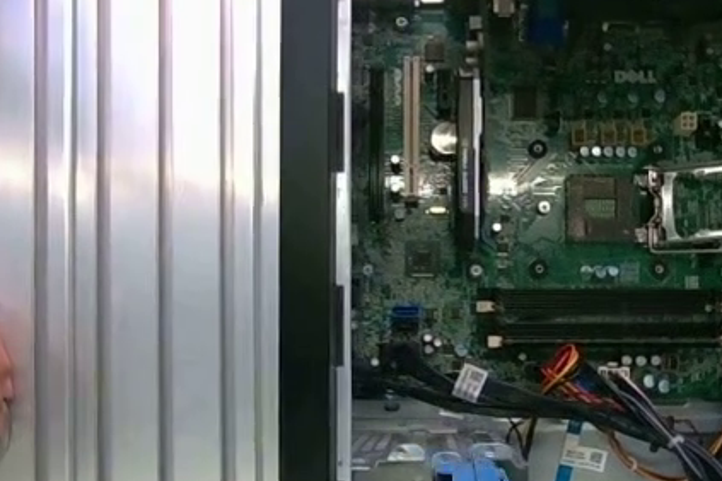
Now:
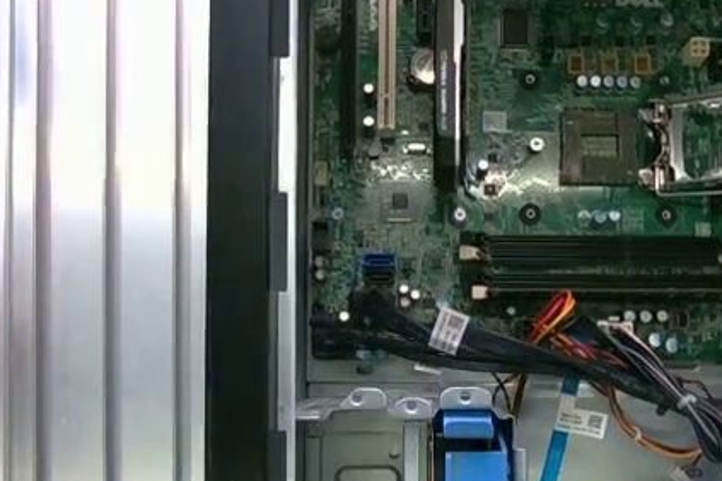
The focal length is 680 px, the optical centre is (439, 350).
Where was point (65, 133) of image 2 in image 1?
[122, 196]
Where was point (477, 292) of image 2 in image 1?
[492, 341]
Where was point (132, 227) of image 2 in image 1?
[182, 280]
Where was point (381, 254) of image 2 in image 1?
[407, 307]
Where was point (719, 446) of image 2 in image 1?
[704, 480]
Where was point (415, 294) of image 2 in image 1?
[437, 342]
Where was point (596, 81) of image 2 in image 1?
[597, 151]
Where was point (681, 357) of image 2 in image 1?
[672, 395]
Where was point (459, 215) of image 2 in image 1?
[476, 271]
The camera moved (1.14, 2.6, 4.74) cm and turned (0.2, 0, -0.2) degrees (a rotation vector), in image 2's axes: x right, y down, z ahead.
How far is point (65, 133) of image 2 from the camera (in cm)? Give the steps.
Same point in image 1: (122, 196)
Lens distortion: small
Without the rotation = (122, 196) rotated by (-0.2, 0, 0.2) degrees = (123, 197)
Disparity in y = 197 - 133 = 64 px
Pixels from centre = 197 - 350 = -153 px
Depth = (focal length * move down - pixels from centre * move ahead) / disparity = (680 * 2.6 - (-153) * 4.74) / 64 = (1768 - (-725.22)) / 64 = 2493.22 / 64 = 39.0 cm
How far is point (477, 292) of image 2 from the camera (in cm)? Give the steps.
Same point in image 1: (492, 341)
Lens distortion: small
Without the rotation = (492, 341) rotated by (-0.2, 0, 0.2) degrees = (492, 344)
Disparity in y = 344 - 292 = 52 px
Pixels from centre = 344 - 350 = -6 px
Depth = (focal length * move down - pixels from centre * move ahead) / disparity = (680 * 2.6 - (-6) * 4.74) / 52 = (1768 - (-28.44)) / 52 = 1796.44 / 52 = 34.5 cm
